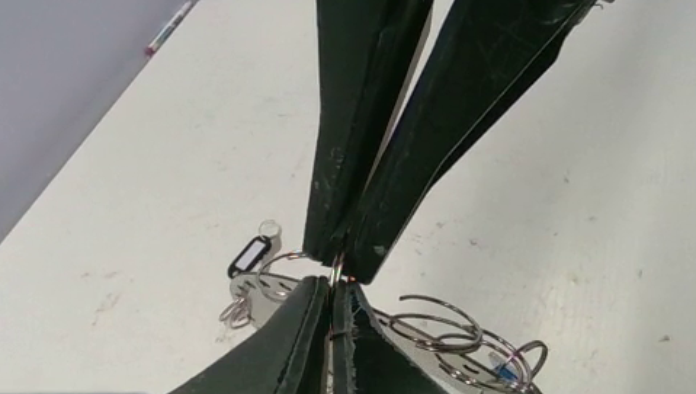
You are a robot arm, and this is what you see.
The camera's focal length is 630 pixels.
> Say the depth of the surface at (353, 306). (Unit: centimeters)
12.0 cm.
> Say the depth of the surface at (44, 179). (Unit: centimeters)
79.2 cm.
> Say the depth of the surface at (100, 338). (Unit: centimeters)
54.6 cm.
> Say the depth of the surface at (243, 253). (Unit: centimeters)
55.3 cm.
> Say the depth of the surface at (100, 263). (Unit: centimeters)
61.5 cm.
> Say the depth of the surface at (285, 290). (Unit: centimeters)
50.9 cm.
